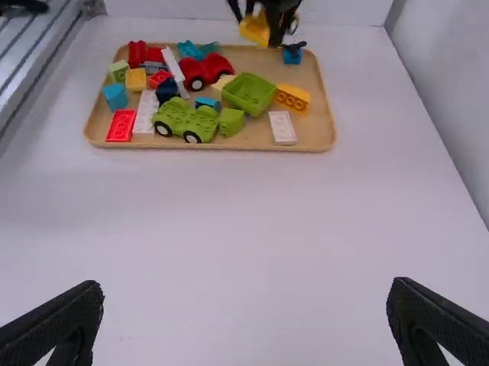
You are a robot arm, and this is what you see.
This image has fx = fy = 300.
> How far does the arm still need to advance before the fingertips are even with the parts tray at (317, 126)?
about 15.9 in
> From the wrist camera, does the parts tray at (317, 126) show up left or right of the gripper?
right
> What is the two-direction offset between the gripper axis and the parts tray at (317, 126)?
right: 4.4 in and down: 1.9 in
